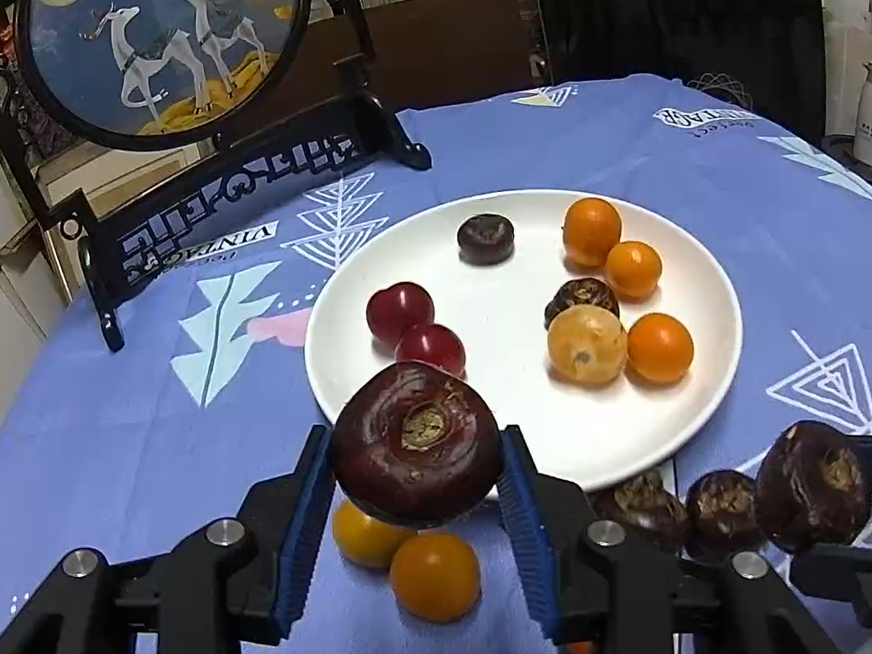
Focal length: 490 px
A robot must accept the correct claim about distance to the camera. Which does it accept: the dark brown fruit near (579,292) is nearer or the dark chestnut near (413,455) is nearer?
Answer:
The dark chestnut is nearer
If this image were projected onto a thin screen and watched from behind the screen, would the dark chestnut appear to the right or left of the dark brown fruit near (579,292)?
Answer:
Right
To widen the gap between the dark chestnut and the dark brown fruit near (579,292) by nudging only the dark brown fruit near (579,292), which side of the dark brown fruit near (579,292) do you touch, left or right, in the camera's view?
Answer:
Left
Which is nearer to bumping into the bottom border of the picture: the dark chestnut or the dark brown fruit near (579,292)?
Answer:
The dark chestnut
